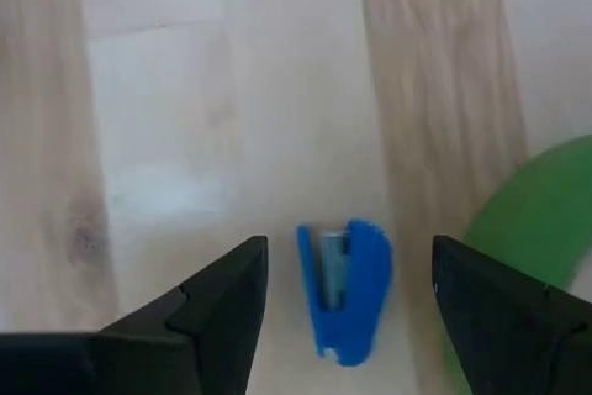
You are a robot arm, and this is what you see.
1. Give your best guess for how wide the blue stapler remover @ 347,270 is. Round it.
2 centimetres
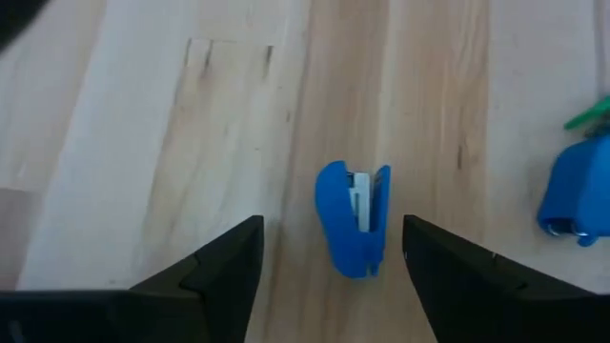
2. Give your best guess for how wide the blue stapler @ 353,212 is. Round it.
2 centimetres
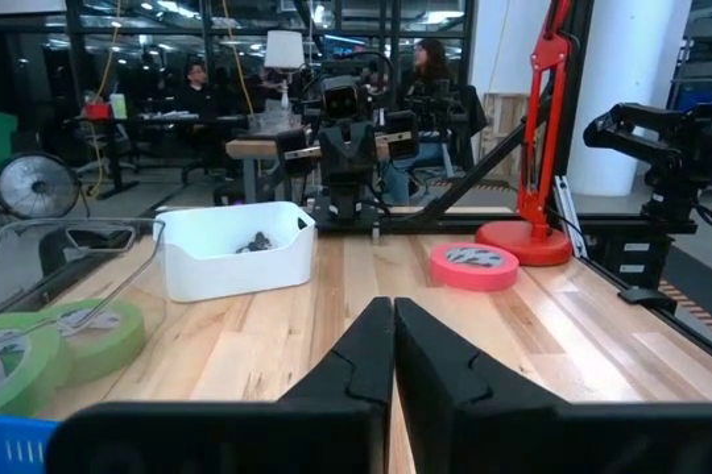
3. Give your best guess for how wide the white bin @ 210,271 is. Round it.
18 centimetres
